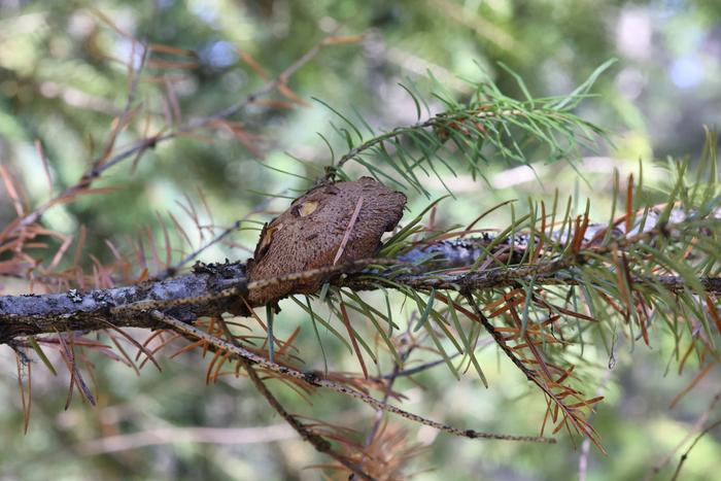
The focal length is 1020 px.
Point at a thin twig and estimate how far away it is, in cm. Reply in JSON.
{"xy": [333, 384], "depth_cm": 34.5}
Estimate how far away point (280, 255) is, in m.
0.36
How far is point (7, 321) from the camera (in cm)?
35.0
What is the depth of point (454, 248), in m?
0.41
